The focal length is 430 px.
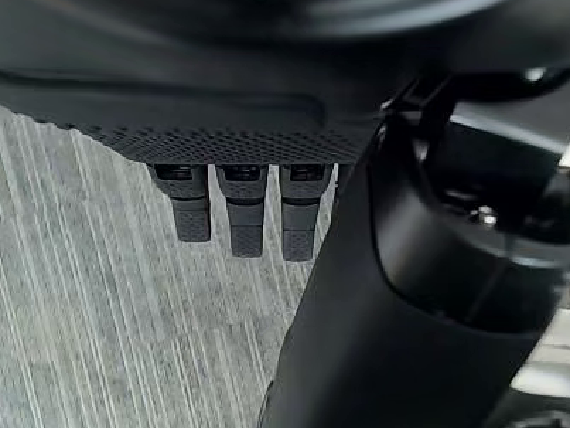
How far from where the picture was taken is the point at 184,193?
0.468ft

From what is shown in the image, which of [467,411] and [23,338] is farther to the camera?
[23,338]

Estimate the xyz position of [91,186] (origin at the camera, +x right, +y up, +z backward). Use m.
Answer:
(-0.267, 0.037, -0.592)

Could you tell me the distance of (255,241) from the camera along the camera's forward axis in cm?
18.3

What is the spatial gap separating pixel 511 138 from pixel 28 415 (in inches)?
28.40

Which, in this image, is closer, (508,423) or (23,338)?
(508,423)

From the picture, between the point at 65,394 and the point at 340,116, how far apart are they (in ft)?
2.177

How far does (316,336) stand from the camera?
64mm

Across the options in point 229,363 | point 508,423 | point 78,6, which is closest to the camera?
point 78,6

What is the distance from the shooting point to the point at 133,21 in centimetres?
5.2

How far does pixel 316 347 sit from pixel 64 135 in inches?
24.77

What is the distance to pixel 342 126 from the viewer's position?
6.7 cm

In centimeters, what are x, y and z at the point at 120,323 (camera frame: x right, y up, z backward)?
(-22.7, -15.3, -58.2)

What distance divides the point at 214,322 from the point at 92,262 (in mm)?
189

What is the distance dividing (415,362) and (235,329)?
542 mm

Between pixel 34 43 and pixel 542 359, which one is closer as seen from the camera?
pixel 34 43

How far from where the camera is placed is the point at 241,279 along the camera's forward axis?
1.885 feet

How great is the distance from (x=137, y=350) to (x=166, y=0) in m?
0.601

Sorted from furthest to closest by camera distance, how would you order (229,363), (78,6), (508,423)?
(229,363)
(508,423)
(78,6)

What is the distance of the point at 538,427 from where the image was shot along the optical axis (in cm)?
8.4

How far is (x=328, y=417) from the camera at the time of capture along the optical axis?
0.212 ft

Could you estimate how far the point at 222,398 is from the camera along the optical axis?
56.9 cm

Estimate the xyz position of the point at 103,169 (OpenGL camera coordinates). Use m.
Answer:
(-0.249, 0.060, -0.592)
